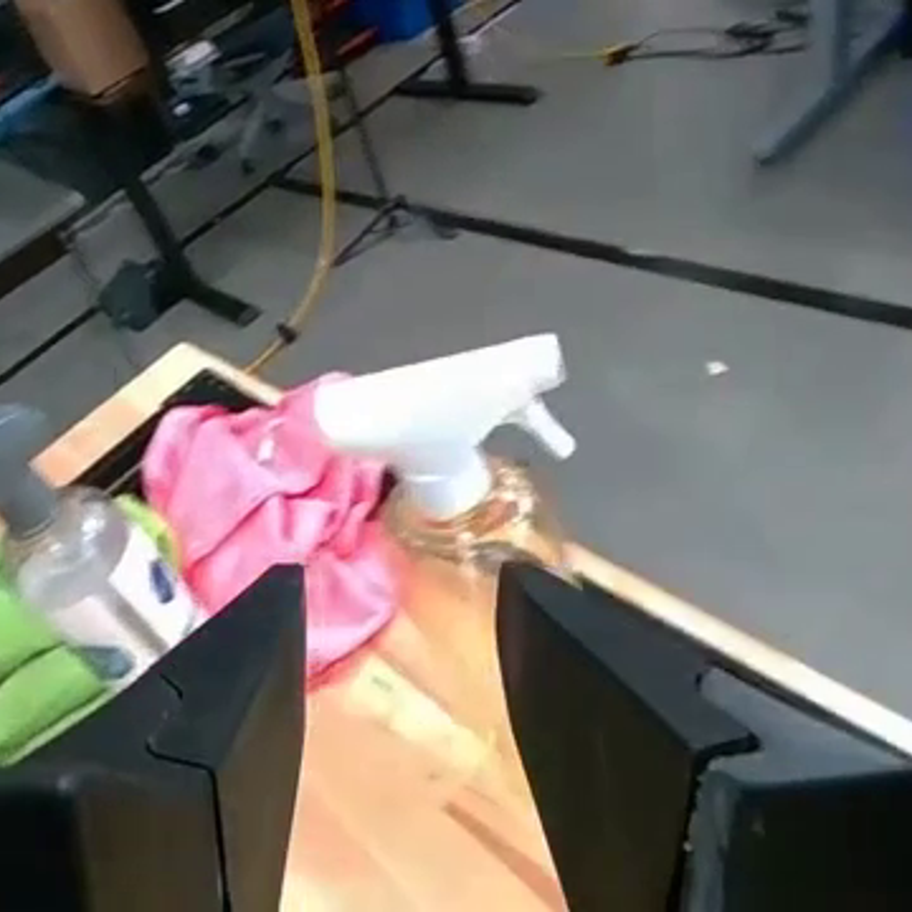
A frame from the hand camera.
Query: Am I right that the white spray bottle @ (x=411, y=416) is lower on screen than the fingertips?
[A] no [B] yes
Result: A
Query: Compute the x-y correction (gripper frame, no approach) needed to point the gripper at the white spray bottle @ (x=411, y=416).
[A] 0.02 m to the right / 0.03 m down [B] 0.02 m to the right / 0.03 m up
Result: A
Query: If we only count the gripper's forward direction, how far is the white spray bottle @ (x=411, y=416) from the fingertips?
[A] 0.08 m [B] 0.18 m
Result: B
